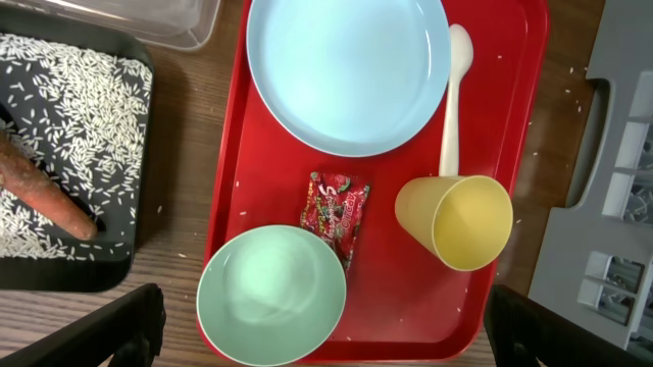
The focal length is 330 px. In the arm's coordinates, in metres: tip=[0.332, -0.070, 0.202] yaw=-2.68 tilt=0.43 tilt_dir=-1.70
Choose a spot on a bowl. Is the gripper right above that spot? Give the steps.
Bowl: pixel (270, 289)
Spot straight below the gripper: (267, 198)
Gap right in the picture ≈ 0.002 m
Gap up in the picture ≈ -0.085 m
Picture right, in the arm's axes = (cos(yaw), sin(yaw)) = (cos(-2.68), sin(-2.68)) = (-0.895, -0.445)
Picture up, in the arm's axes = (-sin(yaw), cos(yaw)) = (0.445, -0.895)
Move = gap right · picture right + gap up · picture up = 0.002 · (-0.895, -0.445) + (-0.085) · (0.445, -0.895) = (-0.040, 0.075) m
Target = tip + move = (0.332, -0.070) + (-0.040, 0.075) = (0.292, 0.005) m
Length of the move = √((-0.040)² + 0.075²) = 0.085 m
Lined up (within 0.02 m)? 0.085 ≥ 0.02, so no
